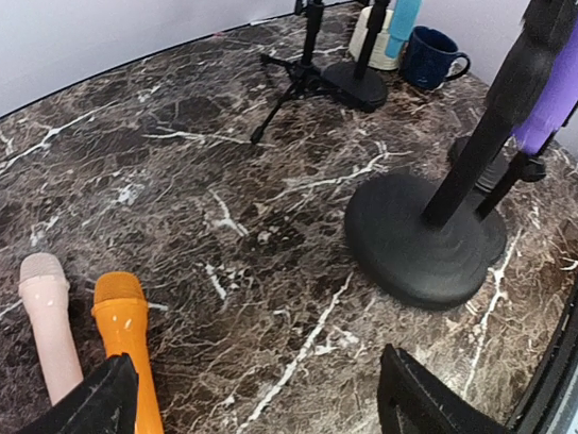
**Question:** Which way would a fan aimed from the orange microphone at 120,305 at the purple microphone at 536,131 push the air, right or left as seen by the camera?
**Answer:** Right

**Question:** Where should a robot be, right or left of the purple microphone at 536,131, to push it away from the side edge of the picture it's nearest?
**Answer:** Right

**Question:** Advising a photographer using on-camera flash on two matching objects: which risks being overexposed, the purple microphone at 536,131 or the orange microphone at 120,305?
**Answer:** The purple microphone

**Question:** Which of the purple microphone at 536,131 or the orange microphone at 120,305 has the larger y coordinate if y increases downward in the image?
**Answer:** The orange microphone

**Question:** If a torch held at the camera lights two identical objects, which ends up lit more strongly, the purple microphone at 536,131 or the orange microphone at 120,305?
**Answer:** The purple microphone

